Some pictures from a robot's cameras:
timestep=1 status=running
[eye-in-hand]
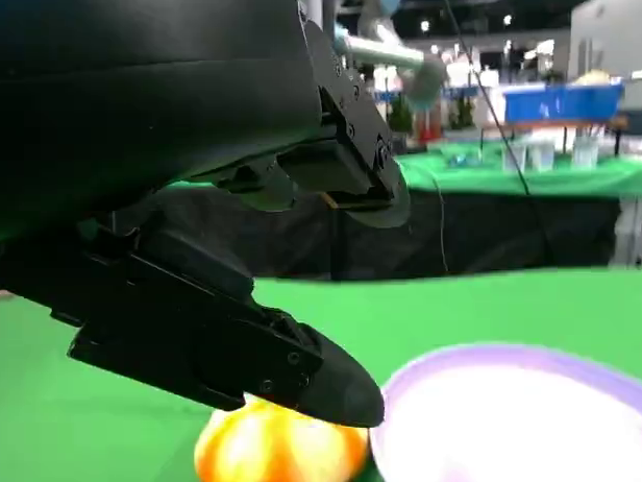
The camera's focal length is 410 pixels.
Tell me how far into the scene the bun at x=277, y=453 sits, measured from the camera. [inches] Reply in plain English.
Measured from the camera, the bun at x=277, y=453 is 8.4 inches away.
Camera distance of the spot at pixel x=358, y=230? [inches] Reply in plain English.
The spot at pixel x=358, y=230 is at a depth of 36.1 inches.
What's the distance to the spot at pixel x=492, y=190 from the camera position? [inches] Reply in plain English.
Seen from the camera, the spot at pixel x=492, y=190 lies at a depth of 33.9 inches.
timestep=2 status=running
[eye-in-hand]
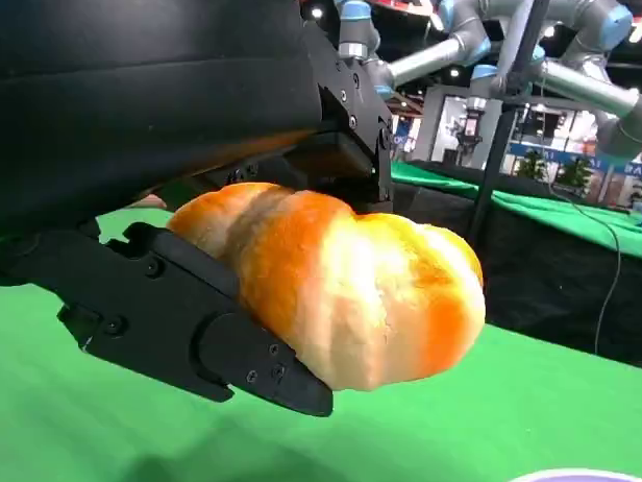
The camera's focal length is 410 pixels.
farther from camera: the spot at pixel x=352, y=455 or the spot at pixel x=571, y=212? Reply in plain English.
Seen from the camera, of the spot at pixel x=352, y=455 and the spot at pixel x=571, y=212 the further one is the spot at pixel x=571, y=212.
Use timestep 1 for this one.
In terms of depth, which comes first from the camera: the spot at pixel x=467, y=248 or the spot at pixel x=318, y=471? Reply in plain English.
The nearer to the camera, of the spot at pixel x=467, y=248 and the spot at pixel x=318, y=471, is the spot at pixel x=318, y=471.
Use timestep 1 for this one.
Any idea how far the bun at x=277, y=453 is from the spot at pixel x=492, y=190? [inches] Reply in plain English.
The straight-line distance between the bun at x=277, y=453 and the spot at pixel x=492, y=190 is 30.9 inches.
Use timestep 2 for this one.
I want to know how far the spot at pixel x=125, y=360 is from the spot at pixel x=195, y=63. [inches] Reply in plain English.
A straight line from the spot at pixel x=125, y=360 to the spot at pixel x=195, y=63 would be 2.2 inches long.
